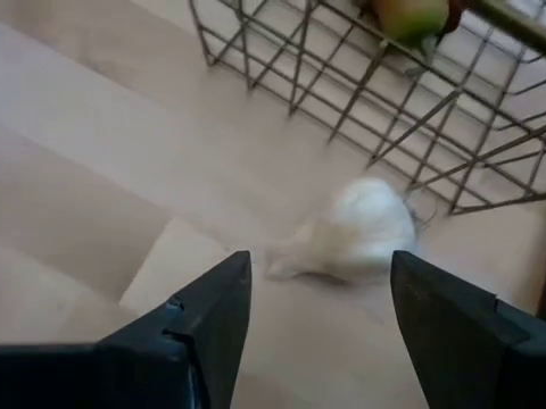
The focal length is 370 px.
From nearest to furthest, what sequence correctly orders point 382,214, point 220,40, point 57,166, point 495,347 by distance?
point 495,347 < point 382,214 < point 57,166 < point 220,40

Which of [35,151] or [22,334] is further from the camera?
[35,151]

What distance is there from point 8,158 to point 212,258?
0.109 metres

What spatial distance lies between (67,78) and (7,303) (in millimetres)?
112

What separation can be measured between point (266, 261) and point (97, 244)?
0.257 feet

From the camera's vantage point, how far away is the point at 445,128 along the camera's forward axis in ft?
0.653

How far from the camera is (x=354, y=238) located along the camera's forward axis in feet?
0.558

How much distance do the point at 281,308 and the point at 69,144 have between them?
0.130m

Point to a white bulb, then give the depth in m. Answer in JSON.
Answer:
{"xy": [355, 233], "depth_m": 0.169}

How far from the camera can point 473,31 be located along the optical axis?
213 millimetres

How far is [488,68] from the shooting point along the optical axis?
0.209 m

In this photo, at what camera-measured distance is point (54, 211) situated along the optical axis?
0.584 ft

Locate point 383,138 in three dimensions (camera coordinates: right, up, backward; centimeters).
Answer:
(5.6, 3.4, -18.5)

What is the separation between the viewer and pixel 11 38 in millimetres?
200

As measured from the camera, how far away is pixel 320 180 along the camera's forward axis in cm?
18.8

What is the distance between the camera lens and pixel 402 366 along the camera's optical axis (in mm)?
167

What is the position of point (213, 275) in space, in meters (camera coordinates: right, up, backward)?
(-0.014, -0.017, -0.087)

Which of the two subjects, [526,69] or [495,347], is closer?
[495,347]
